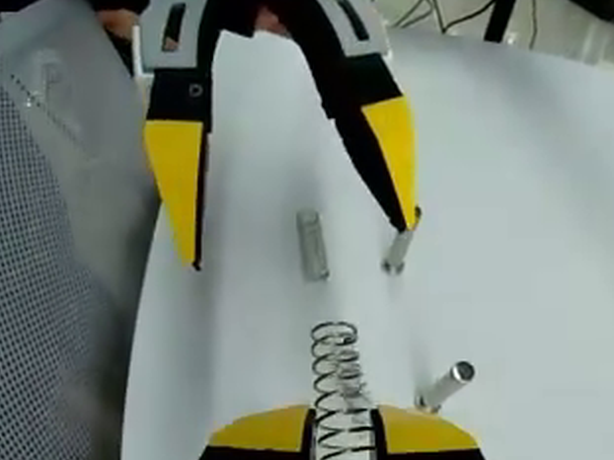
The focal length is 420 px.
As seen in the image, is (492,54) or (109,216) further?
(492,54)

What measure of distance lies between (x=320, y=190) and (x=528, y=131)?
0.264 metres

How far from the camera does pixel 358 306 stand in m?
0.269

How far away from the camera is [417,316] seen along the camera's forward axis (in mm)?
266

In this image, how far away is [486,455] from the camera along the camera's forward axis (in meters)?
0.206

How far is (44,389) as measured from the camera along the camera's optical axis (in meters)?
0.194

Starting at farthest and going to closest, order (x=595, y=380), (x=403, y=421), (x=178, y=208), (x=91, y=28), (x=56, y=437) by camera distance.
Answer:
(x=91, y=28)
(x=595, y=380)
(x=56, y=437)
(x=178, y=208)
(x=403, y=421)

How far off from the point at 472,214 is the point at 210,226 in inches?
8.29

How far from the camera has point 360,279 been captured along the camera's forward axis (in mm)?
283

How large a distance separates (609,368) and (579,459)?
79 mm

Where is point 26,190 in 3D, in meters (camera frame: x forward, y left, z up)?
(0.218, 0.176, 0.024)

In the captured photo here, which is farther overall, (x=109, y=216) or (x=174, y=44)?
(x=109, y=216)

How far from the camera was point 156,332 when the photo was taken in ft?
0.814

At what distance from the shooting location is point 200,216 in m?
0.140

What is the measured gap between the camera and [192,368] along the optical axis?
236 mm

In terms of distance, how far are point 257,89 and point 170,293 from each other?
24.6 centimetres

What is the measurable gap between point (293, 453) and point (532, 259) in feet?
0.939

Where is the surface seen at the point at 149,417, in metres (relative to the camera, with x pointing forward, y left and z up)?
(0.213, 0.093, -0.108)

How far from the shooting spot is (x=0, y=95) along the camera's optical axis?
0.197 m

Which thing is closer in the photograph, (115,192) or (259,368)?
(259,368)

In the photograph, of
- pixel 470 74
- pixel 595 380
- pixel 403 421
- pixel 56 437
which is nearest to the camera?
pixel 403 421

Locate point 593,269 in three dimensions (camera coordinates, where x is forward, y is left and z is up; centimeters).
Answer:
(29.9, -24.6, -3.5)

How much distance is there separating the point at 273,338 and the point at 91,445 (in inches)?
5.45
